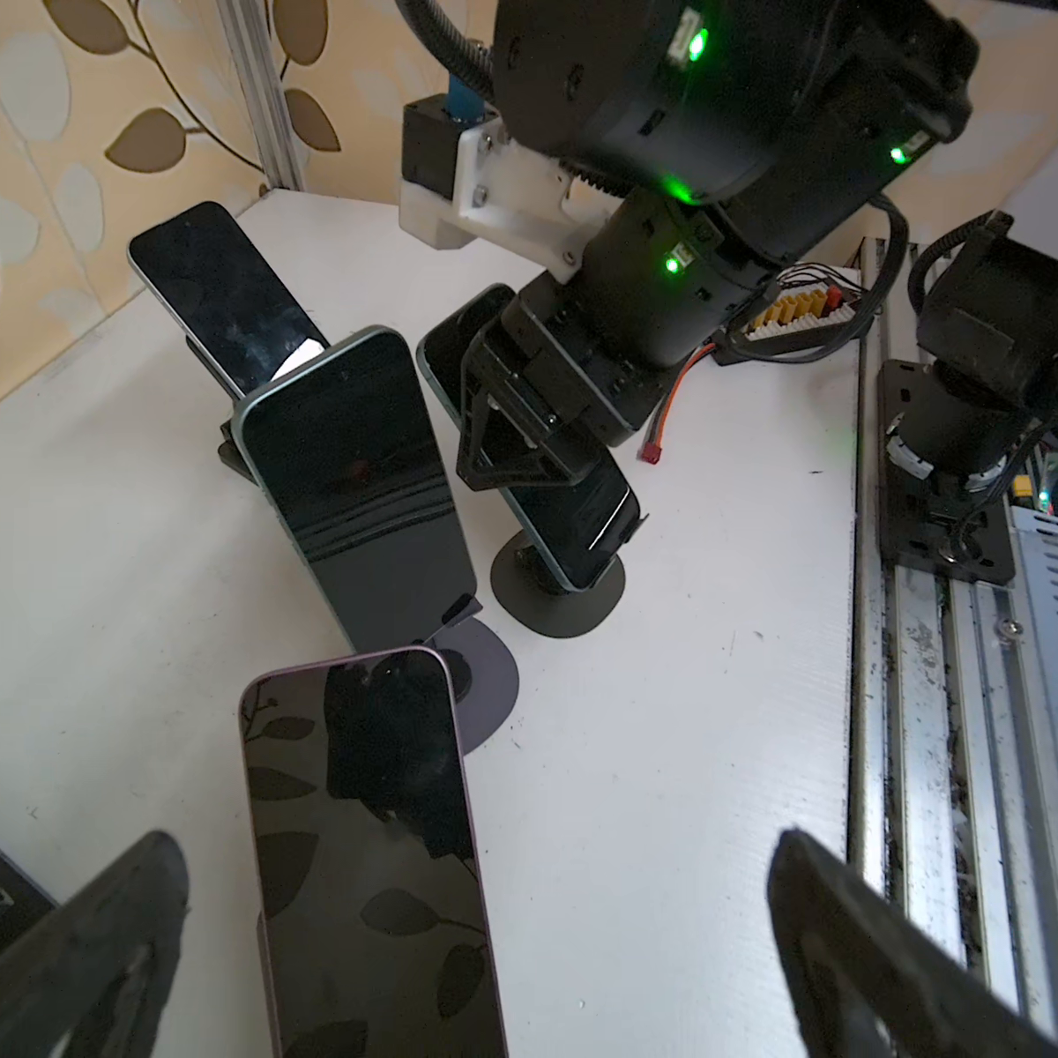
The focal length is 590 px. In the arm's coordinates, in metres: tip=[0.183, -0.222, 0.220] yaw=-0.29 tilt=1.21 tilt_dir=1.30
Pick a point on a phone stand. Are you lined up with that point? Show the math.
Phone stand: pixel (560, 611)
Spot straight below the gripper: (514, 1006)
Offset right in the image ≈ 0.036 m
Offset up in the image ≈ 0.179 m
Image right, in the arm's axes = (cos(yaw), sin(yaw)) = (cos(-0.29), sin(-0.29)) = (0.958, -0.286)
Image up, in the arm's axes = (-sin(yaw), cos(yaw)) = (0.286, 0.958)
Move = offset right × image right + offset up × image up = 0.036 × (0.958, -0.286) + 0.179 × (0.286, 0.958) = (0.086, 0.161) m
Target = tip + move = (0.183, -0.222) + (0.086, 0.161) = (0.269, -0.061) m
Length of the move = √(0.086² + 0.161²) = 0.183 m
Lined up (within 0.02 m)? 0.183 ≥ 0.02, so no
